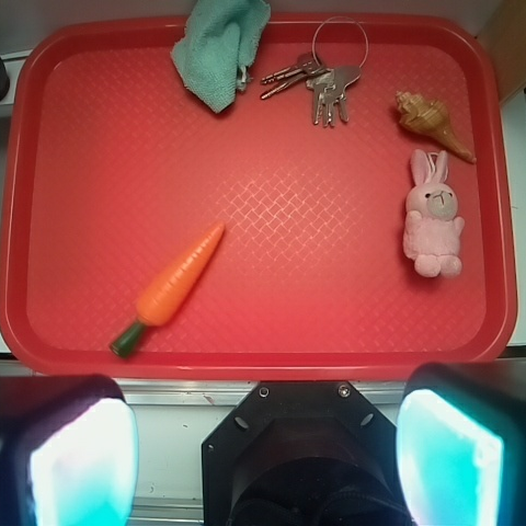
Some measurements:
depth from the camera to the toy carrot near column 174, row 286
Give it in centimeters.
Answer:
28.4 centimeters.
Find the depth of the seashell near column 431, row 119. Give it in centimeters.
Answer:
28.3 centimeters.
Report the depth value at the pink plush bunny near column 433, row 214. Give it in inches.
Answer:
10.9 inches.
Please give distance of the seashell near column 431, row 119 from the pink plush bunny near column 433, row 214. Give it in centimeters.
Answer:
7.7 centimeters.
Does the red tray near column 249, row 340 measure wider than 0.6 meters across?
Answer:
No.
